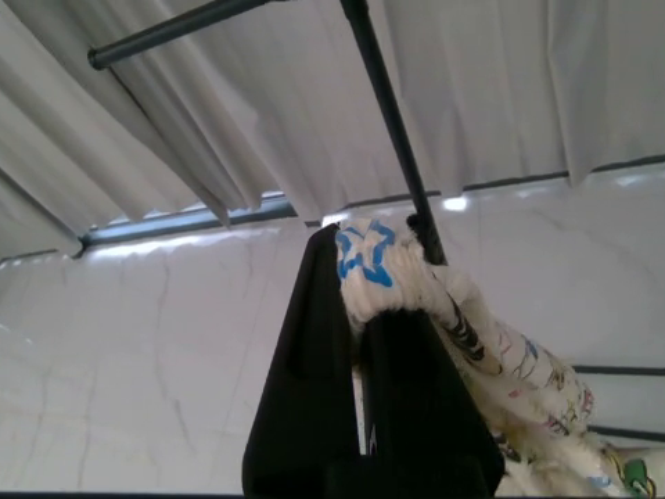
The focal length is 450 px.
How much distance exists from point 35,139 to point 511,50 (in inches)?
71.57

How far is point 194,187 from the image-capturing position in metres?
1.769

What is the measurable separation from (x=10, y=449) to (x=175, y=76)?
1.618m

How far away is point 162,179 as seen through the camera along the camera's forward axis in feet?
6.239

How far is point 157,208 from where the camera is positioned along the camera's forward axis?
208.3cm

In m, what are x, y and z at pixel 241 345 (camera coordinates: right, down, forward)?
(-0.328, 0.351, 1.608)

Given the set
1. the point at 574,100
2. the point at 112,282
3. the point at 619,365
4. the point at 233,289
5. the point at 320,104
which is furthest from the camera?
the point at 112,282

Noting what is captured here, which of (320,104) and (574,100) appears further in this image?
(320,104)

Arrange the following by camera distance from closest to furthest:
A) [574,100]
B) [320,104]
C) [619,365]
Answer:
[619,365] < [574,100] < [320,104]

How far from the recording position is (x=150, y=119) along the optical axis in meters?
1.578

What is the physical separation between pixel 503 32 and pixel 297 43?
55.7 centimetres

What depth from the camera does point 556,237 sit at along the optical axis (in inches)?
55.20

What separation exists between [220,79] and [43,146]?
1.026 meters

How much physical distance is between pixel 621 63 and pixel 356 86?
709mm

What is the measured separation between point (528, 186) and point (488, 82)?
408 mm

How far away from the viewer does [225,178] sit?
178.3 cm

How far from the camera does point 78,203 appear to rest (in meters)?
2.144

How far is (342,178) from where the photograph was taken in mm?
1726

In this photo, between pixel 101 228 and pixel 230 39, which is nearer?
pixel 230 39

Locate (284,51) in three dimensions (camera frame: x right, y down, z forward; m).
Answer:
(-0.141, -0.582, 1.316)

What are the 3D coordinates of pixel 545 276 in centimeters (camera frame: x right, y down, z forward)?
(62.2, 8.0, 134.5)

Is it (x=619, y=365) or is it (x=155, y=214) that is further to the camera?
(x=155, y=214)

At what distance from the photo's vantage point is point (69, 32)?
4.312 ft
